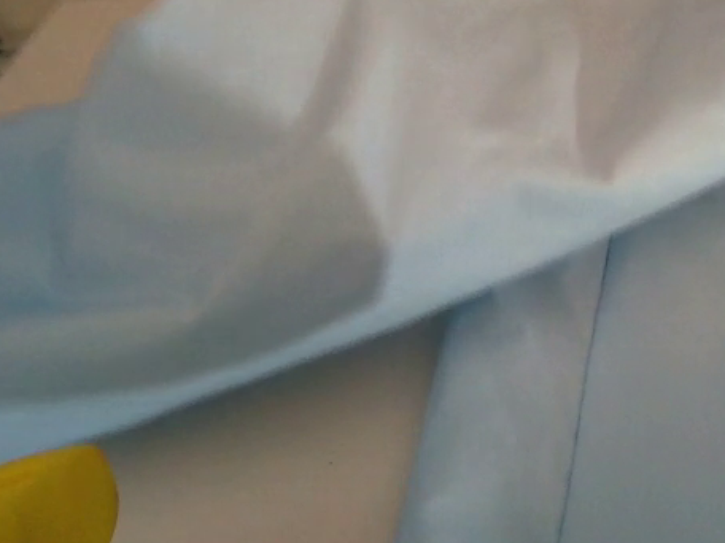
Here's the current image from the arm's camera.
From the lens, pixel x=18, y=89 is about 37.4 cm away.
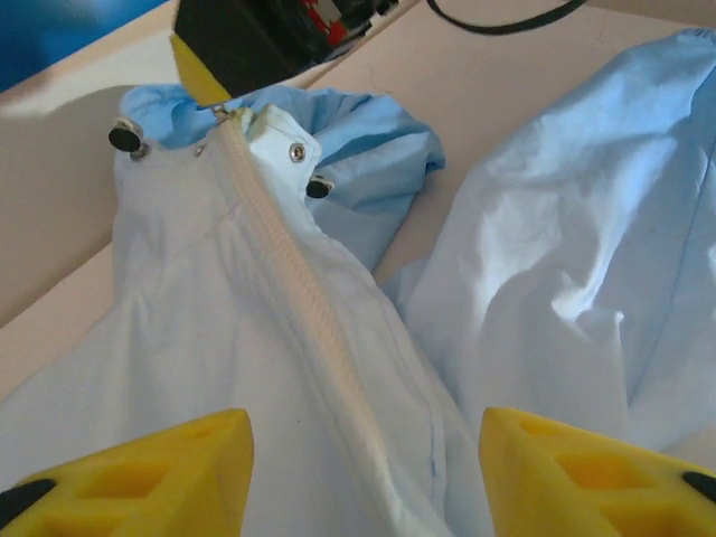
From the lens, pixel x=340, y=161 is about 31.8 cm away.
